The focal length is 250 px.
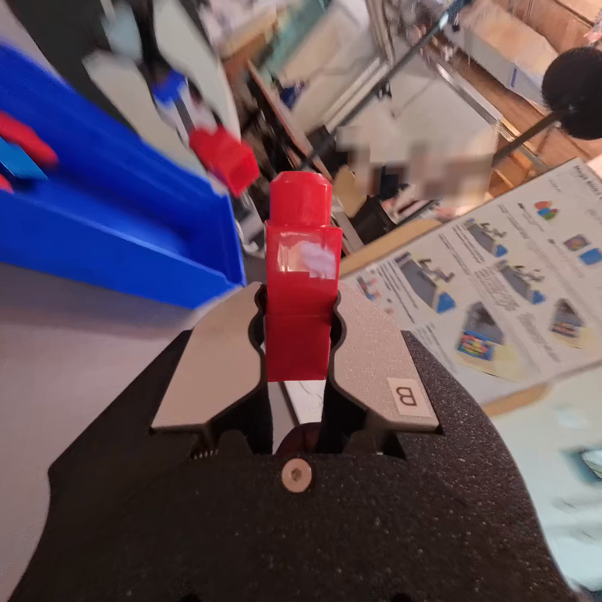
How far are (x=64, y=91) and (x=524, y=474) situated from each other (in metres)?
5.262

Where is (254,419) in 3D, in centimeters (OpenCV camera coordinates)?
(-1.3, 3.5, 7.4)

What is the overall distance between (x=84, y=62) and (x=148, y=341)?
26.1 cm

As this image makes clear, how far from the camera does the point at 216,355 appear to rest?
0.082 meters

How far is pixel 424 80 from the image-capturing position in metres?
4.480

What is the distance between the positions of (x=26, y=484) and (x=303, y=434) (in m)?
0.237

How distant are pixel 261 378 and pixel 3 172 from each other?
15.60 inches

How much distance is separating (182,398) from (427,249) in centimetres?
47.1

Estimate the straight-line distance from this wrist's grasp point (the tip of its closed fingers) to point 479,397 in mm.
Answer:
392

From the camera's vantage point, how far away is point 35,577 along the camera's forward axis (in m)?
0.041

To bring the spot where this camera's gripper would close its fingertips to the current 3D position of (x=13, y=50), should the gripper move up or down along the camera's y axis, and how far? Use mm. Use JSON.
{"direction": "up", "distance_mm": 246}

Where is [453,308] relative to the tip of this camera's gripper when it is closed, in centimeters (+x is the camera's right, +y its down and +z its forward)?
(25.1, 2.2, 26.9)

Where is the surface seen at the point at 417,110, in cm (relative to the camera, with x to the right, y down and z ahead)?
(209.3, -341.4, 452.7)

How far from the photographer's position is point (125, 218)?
1.257ft

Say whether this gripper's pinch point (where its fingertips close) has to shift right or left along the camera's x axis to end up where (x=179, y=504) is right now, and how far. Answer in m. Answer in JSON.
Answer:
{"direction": "left", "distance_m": 0.020}

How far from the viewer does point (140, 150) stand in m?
0.363

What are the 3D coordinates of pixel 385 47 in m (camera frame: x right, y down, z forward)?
(1.462, -4.392, 4.370)

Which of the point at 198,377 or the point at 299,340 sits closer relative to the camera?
the point at 198,377

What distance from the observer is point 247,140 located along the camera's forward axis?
374.9 centimetres

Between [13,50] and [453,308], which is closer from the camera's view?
[13,50]

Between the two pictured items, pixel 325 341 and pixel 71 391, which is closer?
pixel 325 341

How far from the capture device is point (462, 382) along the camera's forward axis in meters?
0.392

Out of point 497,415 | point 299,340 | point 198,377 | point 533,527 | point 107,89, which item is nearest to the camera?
point 533,527

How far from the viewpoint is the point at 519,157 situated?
4.752 meters

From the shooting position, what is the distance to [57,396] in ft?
0.743

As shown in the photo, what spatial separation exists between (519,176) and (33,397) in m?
7.061

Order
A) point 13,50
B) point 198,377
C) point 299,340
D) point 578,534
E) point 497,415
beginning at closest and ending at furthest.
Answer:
1. point 198,377
2. point 299,340
3. point 13,50
4. point 497,415
5. point 578,534
